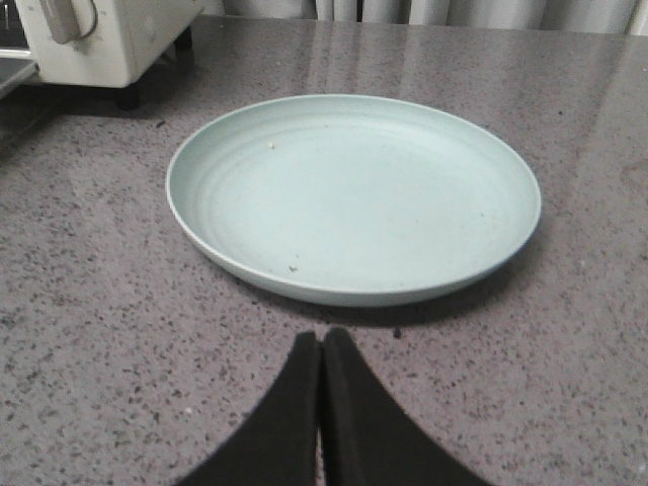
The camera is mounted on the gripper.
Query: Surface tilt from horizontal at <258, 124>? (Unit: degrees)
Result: 60
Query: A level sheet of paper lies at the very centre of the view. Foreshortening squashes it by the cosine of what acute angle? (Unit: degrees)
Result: 51
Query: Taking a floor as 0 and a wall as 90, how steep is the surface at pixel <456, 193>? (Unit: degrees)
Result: 3
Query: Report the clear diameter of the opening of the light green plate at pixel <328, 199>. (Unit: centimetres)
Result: 20
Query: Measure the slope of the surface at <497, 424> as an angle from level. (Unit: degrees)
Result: 0
